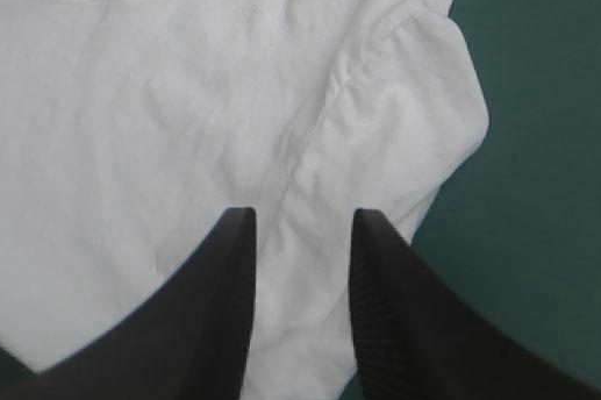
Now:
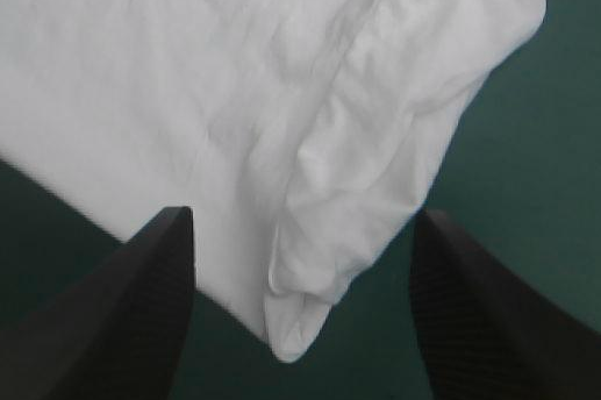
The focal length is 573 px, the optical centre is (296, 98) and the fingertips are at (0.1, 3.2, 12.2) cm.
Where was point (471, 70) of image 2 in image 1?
[420, 188]
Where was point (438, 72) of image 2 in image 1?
[387, 192]
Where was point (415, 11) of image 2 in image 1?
[360, 127]
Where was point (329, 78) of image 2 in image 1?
[278, 199]
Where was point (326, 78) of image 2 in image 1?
[275, 199]
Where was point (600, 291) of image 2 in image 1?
out of view
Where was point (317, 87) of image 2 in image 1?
[267, 209]
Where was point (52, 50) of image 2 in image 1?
out of view
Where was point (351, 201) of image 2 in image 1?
[304, 342]
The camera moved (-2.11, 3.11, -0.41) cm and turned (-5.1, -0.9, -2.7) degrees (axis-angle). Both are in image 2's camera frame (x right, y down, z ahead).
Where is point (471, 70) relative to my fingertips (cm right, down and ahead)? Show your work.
Match in image 1: (420, 188)
Lens distortion: small
Corrected for the turn = (420, 188) rotated by (5.1, 0.9, 2.7) degrees = (425, 142)
Shift in y = 142 - 70 = 72 px
Pixels from centre = 142 - 98 = 44 px
Depth = (focal length × move down - pixels from centre × move ahead) / shift = (573 × 3.11 - 44 × (-0.41)) / 72 = (1782.03 - (-18.04)) / 72 = 1800.07 / 72 = 25.0 cm
Right of the camera = (x - centre x) × depth / focal length = (471 - 296) × 25.0 / 573 = 7.6 cm
Down from the camera = (y - centre y) × depth / focal length = (70 - 98) × 25.0 / 573 = -1.2 cm
From the fingertips = (right, down, depth) - fingertips = (7.6, -1.2, 25.0) - (0.1, 3.2, 12.2) = (7.5, -4.4, 12.8) cm
Between the fingers? no
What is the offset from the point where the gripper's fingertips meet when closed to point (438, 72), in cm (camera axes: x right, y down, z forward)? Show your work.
Match in image 1: (387, 192)
Lens distortion: small
Corrected for the turn = (387, 192) rotated by (5.1, 0.9, 2.7) degrees = (392, 145)
Shift in y = 145 - 72 = 73 px
Pixels from centre = 145 - 98 = 47 px
Depth = (focal length × move down - pixels from centre × move ahead) / shift = (573 × 3.11 - 47 × (-0.41)) / 73 = (1782.03 - (-19.27)) / 73 = 1801.3 / 73 = 24.7 cm
Right of the camera = (x - centre x) × depth / focal length = (438 - 296) × 24.7 / 573 = 6.1 cm
Down from the camera = (y - centre y) × depth / focal length = (72 - 98) × 24.7 / 573 = -1.1 cm
From the fingertips = (right, down, depth) - fingertips = (6.1, -1.1, 24.7) - (0.1, 3.2, 12.2) = (6.0, -4.3, 12.5) cm
Between the fingers? no
